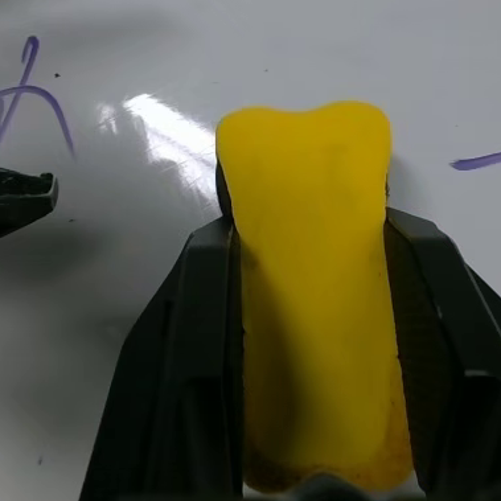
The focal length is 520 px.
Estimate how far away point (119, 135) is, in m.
0.139
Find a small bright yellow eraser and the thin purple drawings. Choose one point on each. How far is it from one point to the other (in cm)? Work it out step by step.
Small bright yellow eraser: at (313, 265), depth: about 9.0 cm
Thin purple drawings: at (12, 106), depth: about 14.6 cm
Offset across the image: about 8.6 cm
Depth offset = 14.6 - 9.0 = 5.6 cm
Straight-line distance = sqrt(offset across the image^2 + depth offset^2) = sqrt(8.6^2 + 5.6^2) = 10.3 cm
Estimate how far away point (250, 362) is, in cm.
8.6
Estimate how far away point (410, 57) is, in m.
0.132
